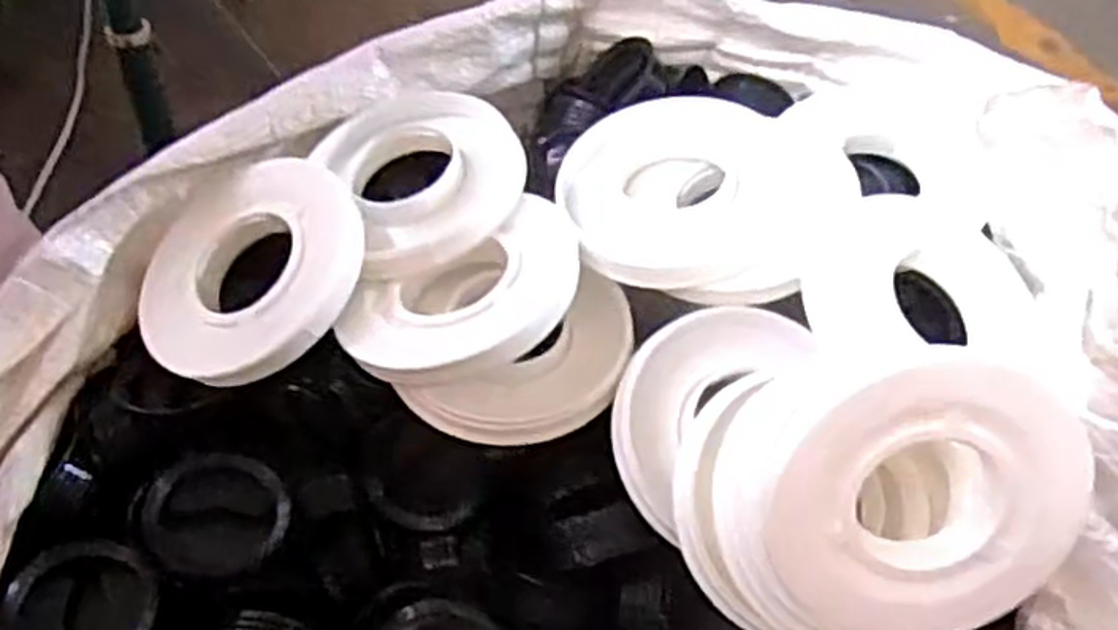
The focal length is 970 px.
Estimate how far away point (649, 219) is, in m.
0.538
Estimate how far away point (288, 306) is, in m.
0.502
